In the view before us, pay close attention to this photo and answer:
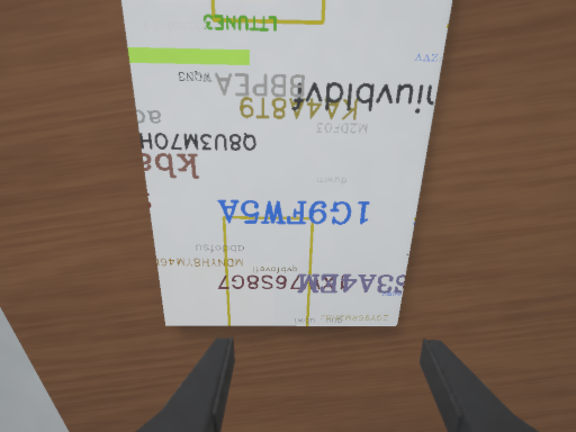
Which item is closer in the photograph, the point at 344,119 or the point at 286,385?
the point at 344,119

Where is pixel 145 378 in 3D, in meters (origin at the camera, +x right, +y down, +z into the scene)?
(-0.102, 0.116, 0.274)

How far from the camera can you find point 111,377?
27.3 cm

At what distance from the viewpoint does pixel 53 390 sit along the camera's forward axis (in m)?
0.277

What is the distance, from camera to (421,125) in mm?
195

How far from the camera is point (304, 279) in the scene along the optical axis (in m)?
0.231

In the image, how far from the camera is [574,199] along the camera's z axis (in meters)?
0.224

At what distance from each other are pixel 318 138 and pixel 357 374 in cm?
17.6

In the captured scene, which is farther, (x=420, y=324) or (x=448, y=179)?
(x=420, y=324)

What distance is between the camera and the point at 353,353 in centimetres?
26.8

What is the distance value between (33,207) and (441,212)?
0.775 feet

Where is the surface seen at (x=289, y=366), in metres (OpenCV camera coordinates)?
(0.001, 0.106, 0.272)

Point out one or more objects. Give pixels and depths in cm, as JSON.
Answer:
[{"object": "book", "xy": [284, 153], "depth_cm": 19.9}]

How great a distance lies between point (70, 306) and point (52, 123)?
11.8 centimetres

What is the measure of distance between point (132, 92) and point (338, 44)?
0.346 feet

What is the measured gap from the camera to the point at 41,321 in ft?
0.825

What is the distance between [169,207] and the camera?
0.210 m

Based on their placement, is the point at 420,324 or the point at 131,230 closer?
the point at 131,230
